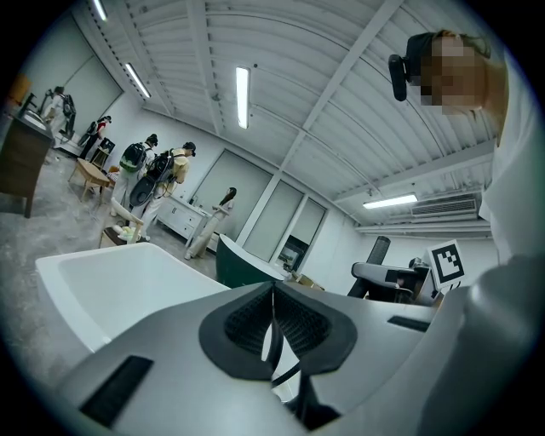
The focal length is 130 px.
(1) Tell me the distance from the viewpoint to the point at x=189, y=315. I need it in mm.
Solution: 76mm
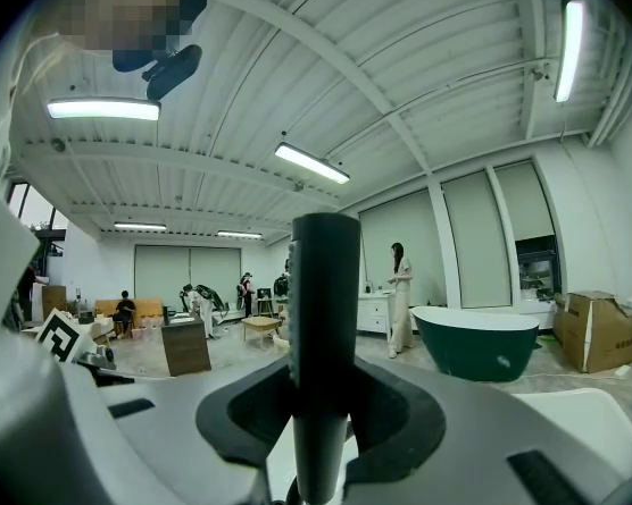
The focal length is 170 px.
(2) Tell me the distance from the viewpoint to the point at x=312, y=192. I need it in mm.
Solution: 3234mm
